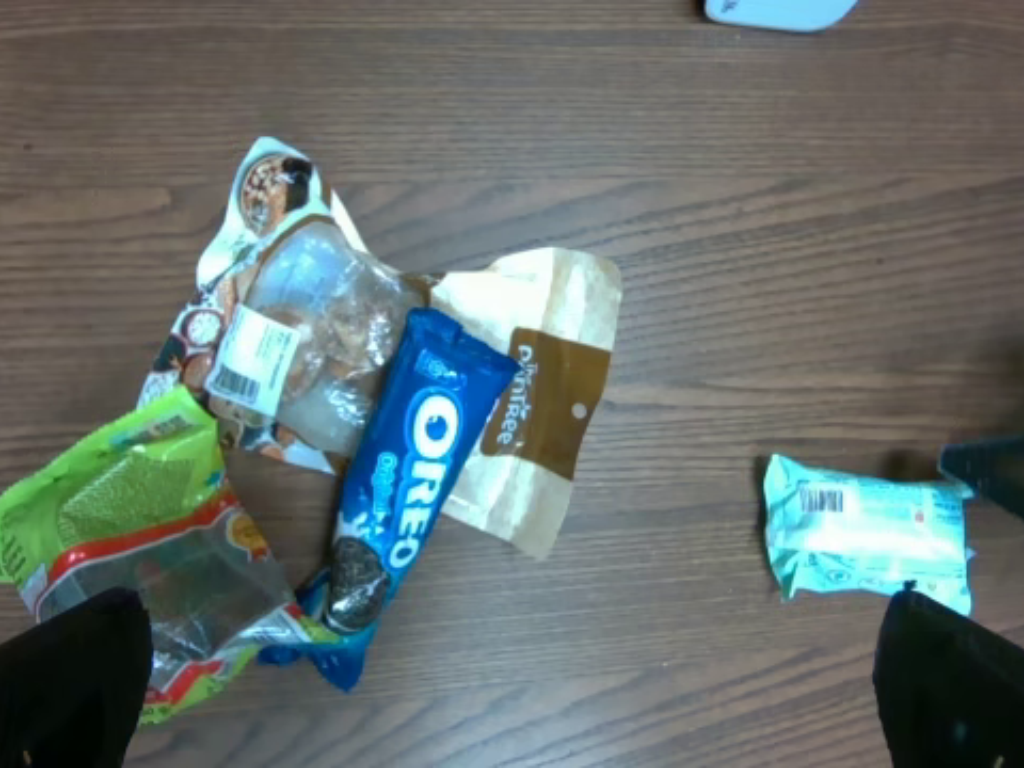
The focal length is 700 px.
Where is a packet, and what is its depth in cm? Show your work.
Position in the image: (865, 532)
Edges: (767, 525), (962, 542)
Apparent size = √((962 - 767)² + (542 - 525)²) = 196 px
True size ≈ 10.9 cm
Distance = focal length × true size / apparent size = 700 × 10.9 / 196 = 38.9 cm
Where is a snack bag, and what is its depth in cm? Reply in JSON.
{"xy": [124, 519], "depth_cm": 30.9}
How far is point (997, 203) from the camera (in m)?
0.446
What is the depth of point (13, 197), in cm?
35.6
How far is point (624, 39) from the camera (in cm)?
41.2
